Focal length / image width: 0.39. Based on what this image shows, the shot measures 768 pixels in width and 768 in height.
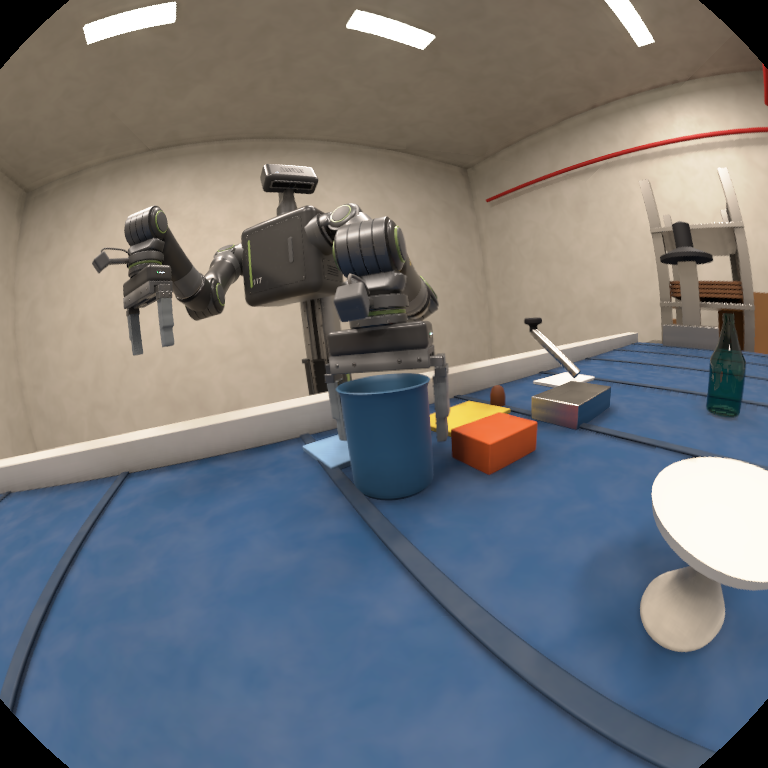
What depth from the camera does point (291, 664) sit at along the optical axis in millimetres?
97

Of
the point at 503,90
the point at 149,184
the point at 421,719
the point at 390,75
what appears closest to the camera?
the point at 421,719

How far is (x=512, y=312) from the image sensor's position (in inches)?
201.40

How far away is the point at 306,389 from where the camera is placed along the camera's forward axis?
4.189 m

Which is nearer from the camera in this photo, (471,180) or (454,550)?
(454,550)

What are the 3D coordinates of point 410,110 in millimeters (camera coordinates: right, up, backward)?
(390, 4020, -3086)

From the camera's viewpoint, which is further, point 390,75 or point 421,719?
point 390,75

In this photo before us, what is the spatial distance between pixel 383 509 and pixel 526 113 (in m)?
5.508

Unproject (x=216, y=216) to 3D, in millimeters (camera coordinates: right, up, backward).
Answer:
(-2319, 2319, -3238)

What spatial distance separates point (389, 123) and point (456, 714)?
17.582ft

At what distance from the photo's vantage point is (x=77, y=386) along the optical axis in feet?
8.427

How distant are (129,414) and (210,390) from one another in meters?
1.291

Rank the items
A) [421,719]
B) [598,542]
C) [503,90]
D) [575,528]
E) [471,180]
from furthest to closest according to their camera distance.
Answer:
[471,180] → [503,90] → [575,528] → [598,542] → [421,719]

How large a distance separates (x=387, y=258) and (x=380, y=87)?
4364mm

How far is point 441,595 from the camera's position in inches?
5.38

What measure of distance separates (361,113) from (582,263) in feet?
13.103

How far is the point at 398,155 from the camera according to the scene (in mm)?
4330

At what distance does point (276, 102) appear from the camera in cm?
250.8

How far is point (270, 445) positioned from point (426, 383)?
28.1cm

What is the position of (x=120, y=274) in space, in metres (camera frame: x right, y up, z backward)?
(-3.540, 1.471, -2.720)

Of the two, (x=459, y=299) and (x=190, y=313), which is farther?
(x=459, y=299)

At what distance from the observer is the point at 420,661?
0.324 ft

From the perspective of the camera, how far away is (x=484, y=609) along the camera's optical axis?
12.1cm
